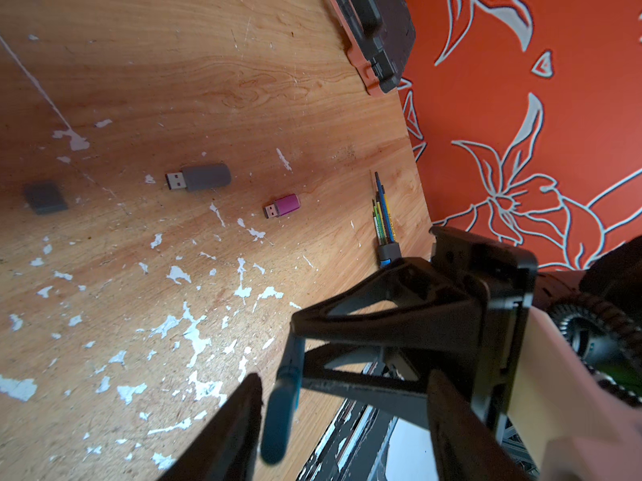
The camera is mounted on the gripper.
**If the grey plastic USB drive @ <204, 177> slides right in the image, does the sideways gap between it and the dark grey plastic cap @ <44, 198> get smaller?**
no

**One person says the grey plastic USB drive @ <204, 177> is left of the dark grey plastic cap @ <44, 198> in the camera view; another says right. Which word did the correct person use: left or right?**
right

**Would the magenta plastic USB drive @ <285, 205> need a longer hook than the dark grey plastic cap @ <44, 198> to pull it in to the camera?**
yes

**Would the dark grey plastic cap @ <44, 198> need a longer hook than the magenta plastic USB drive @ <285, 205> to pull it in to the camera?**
no

